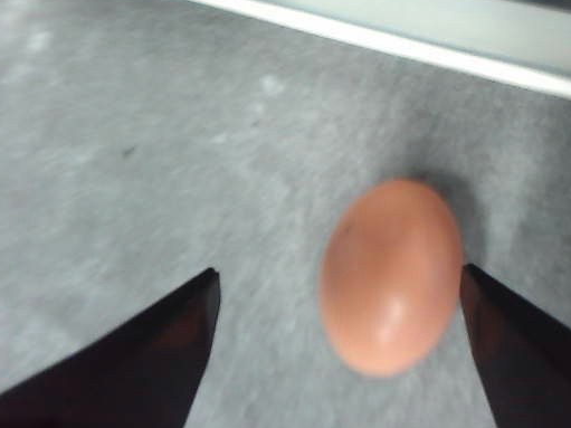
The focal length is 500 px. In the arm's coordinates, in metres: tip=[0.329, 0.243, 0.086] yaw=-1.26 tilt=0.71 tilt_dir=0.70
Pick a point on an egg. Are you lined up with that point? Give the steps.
Egg: pixel (391, 264)
Where the gripper would land, going straight down: (366, 286)
Error right in the picture ≈ 0.008 m
Error up in the picture ≈ 0.006 m
Picture right, in the arm's axes = (cos(yaw), sin(yaw)) = (cos(-1.26), sin(-1.26)) = (0.306, -0.952)
Picture up, in the arm's axes = (-sin(yaw), cos(yaw)) = (0.952, 0.306)
Move = error right * picture right + error up * picture up = 0.008 * (0.306, -0.952) + 0.006 * (0.952, 0.306) = (0.008, -0.006) m
New position = tip + move = (0.329, 0.243) + (0.008, -0.006) = (0.337, 0.237) m
Length of the move = sqrt(0.008^2 + (-0.006)^2) = 0.010 m
Lined up (within 0.02 m)? 0.010 < 0.02, so yes
